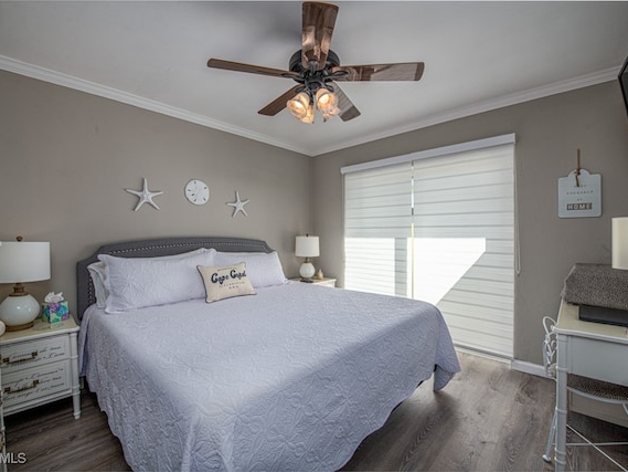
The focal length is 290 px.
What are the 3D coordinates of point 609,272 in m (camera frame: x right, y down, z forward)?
(1.97, 0.25, 2.00)

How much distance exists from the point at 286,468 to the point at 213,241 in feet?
8.00

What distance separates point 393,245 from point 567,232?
5.27ft

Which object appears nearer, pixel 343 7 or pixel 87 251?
pixel 343 7

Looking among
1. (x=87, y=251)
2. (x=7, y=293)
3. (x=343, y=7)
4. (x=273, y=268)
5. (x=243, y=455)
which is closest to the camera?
(x=243, y=455)

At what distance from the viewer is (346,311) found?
2.06 meters

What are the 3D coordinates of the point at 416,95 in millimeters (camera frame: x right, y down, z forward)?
(943, -1293, 2693)

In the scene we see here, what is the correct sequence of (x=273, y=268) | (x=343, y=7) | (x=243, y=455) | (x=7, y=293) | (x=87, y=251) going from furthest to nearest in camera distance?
(x=273, y=268)
(x=87, y=251)
(x=7, y=293)
(x=343, y=7)
(x=243, y=455)

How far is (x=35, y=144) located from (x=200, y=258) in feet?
4.95

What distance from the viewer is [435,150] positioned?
315 cm

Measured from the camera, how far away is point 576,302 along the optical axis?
2031 mm

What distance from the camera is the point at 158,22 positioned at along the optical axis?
168cm

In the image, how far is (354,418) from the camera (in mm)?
1440

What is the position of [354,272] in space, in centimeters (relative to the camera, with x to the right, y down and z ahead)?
(56, 51, 400)

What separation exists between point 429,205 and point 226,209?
234 cm

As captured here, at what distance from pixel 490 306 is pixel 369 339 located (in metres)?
1.98

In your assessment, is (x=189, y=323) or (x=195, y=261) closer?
(x=189, y=323)

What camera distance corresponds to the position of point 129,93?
255 cm

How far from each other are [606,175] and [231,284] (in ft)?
10.4

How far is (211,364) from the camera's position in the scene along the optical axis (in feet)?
3.93

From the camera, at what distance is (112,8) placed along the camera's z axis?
1.56 meters

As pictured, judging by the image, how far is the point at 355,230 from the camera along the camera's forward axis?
3.98 metres

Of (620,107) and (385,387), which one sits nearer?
(385,387)
